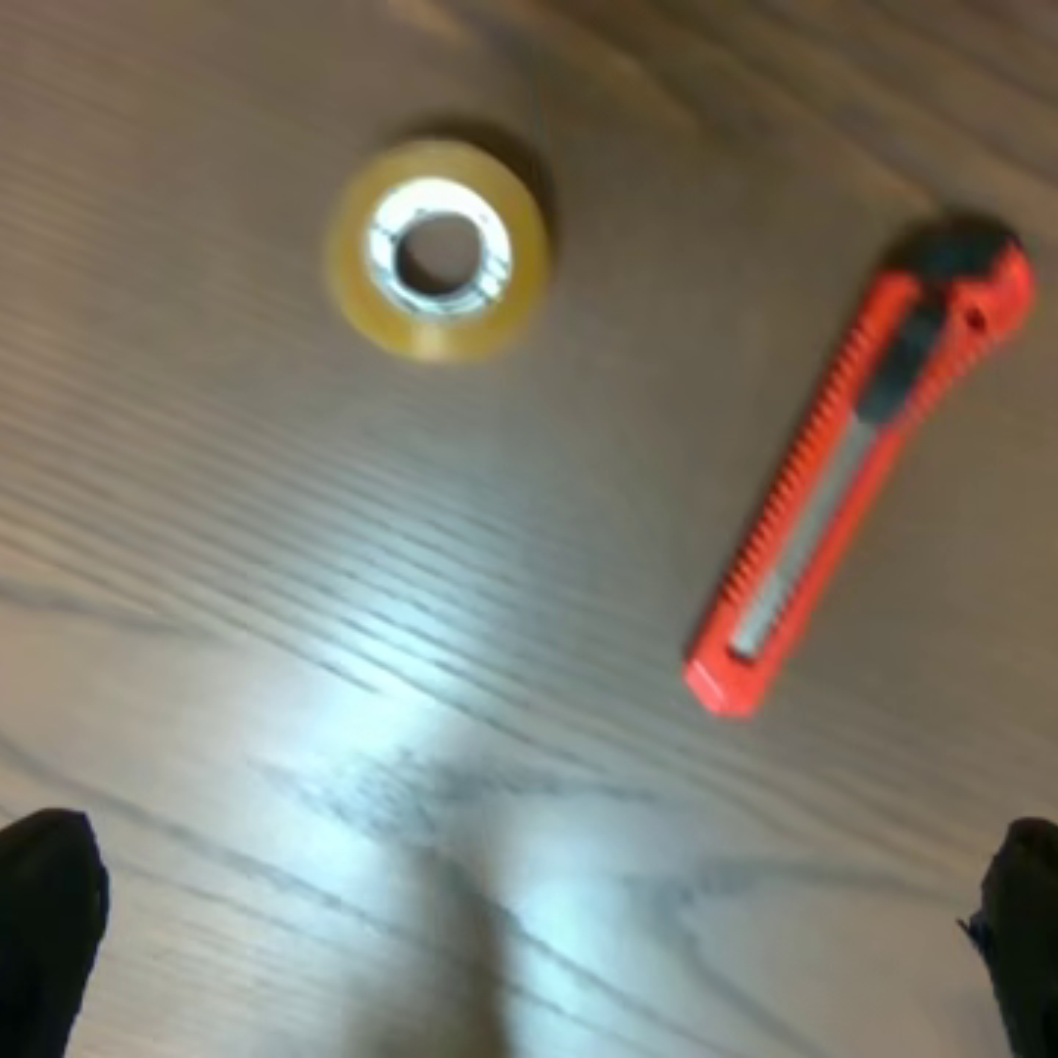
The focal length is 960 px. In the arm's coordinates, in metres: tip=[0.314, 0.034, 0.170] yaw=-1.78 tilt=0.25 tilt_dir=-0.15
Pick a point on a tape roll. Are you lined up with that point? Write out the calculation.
Tape roll: pixel (433, 177)
Spot straight below the gripper: (542, 514)
Offset right in the picture ≈ -0.029 m
Offset up in the picture ≈ 0.090 m
Picture right, in the arm's axes = (cos(yaw), sin(yaw)) = (cos(-1.78), sin(-1.78)) = (-0.208, -0.978)
Picture up, in the arm's axes = (-sin(yaw), cos(yaw)) = (0.978, -0.208)
Move = offset right * picture right + offset up * picture up = -0.029 * (-0.208, -0.978) + 0.090 * (0.978, -0.208) = (0.094, 0.010) m
Target = tip + move = (0.314, 0.034) + (0.094, 0.010) = (0.408, 0.044) m
Distance to move = sqrt(0.094^2 + 0.010^2) = 0.095 m
Lined up (within 0.02 m)? 0.095 >= 0.02, so no
